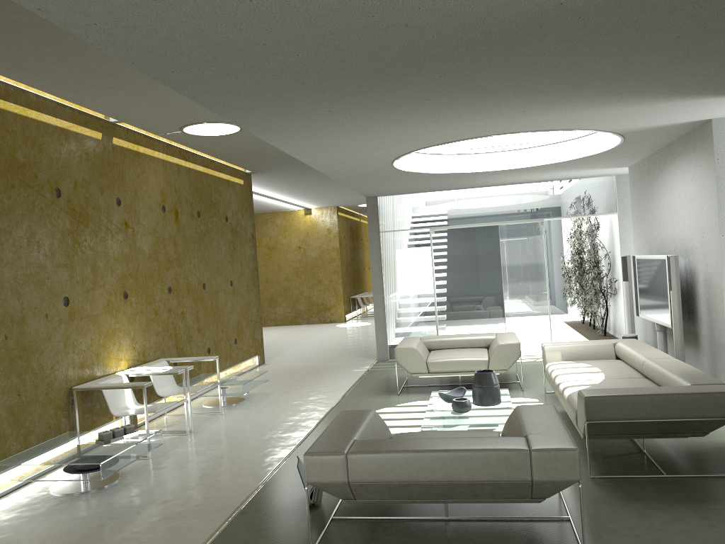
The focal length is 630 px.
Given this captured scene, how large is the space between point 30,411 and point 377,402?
3572mm

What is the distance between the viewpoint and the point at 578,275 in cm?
1150

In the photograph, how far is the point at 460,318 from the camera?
10.1m

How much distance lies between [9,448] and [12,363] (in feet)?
2.18

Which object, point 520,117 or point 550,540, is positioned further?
point 520,117

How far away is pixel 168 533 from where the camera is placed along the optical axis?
3.94 meters

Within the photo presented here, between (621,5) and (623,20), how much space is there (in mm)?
213

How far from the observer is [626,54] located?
3632 millimetres

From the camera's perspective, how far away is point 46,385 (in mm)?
5424

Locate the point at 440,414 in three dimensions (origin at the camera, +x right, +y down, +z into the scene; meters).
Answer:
(0.70, 1.28, 5.65)

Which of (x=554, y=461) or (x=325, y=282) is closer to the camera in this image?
(x=554, y=461)

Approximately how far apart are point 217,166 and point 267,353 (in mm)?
4277

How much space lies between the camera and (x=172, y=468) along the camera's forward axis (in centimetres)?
528

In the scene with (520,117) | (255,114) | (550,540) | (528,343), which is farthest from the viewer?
(528,343)

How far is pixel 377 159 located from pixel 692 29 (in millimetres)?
3710

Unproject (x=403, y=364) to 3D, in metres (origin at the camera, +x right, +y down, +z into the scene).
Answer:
(0.49, 1.11, 7.52)

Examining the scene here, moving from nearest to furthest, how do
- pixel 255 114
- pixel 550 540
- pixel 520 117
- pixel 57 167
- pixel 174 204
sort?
pixel 550 540 → pixel 255 114 → pixel 520 117 → pixel 57 167 → pixel 174 204

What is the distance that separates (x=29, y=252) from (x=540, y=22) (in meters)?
4.46

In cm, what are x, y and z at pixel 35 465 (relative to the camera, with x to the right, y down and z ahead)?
(-261, 155, 501)

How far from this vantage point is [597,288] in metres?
10.1

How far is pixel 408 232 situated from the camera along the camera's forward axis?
33.5ft

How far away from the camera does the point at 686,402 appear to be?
4.25 m

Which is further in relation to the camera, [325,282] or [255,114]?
[325,282]
